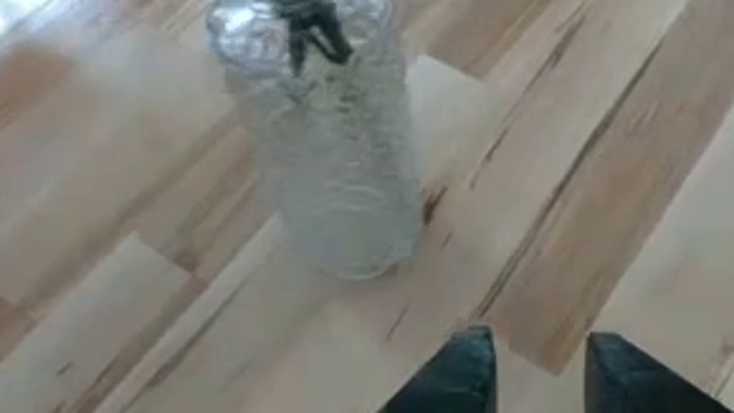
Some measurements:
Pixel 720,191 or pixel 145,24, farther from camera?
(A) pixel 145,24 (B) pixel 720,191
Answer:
A
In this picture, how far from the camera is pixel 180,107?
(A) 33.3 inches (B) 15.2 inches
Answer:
B
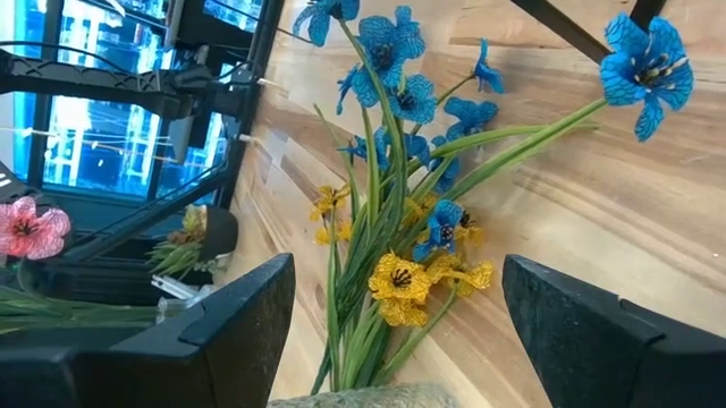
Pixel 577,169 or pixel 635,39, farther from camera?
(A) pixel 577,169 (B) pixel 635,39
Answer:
A
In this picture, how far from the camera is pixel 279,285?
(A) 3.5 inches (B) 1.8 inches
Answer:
A
